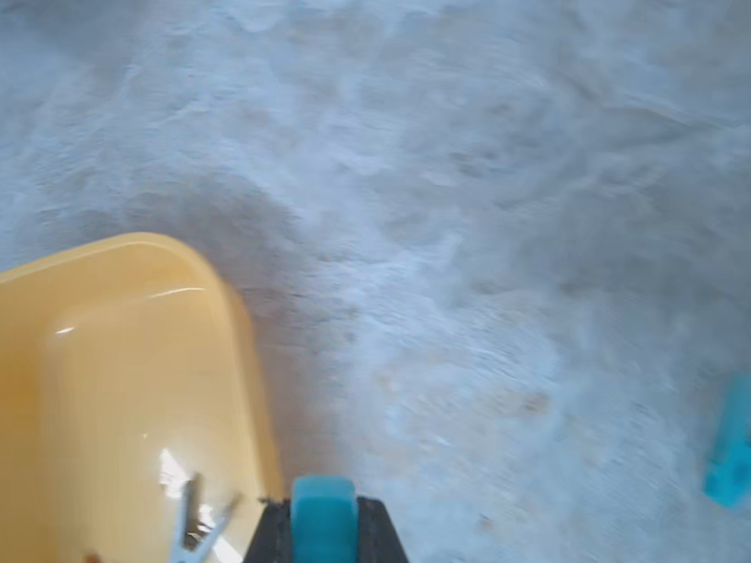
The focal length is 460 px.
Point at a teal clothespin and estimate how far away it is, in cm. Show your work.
Location: (324, 505)
Opposite edges: (292, 559), (356, 561)
Apparent size = √((356 − 292)² + (561 − 559)²) = 64 px
Real size ≈ 1.1 cm
Distance from the camera = focal length × real size / apparent size = 460 × 1.1 / 64 = 7.9 cm
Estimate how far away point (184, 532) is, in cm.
26.0
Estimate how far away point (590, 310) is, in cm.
23.9
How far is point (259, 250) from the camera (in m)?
0.283
